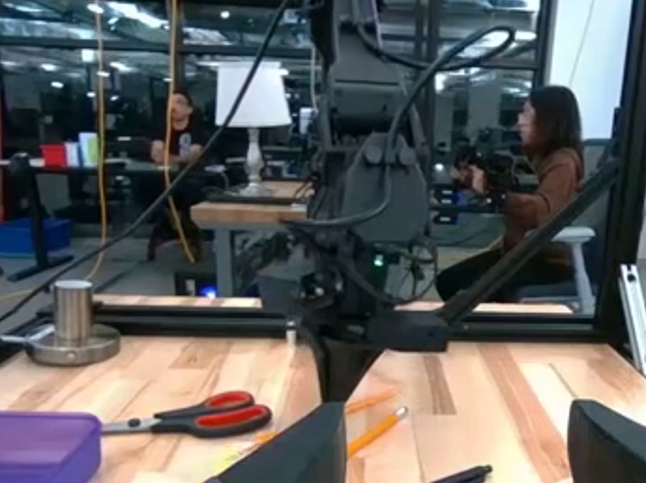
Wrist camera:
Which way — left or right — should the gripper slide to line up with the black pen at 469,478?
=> right
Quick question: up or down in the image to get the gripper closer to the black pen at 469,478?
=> down
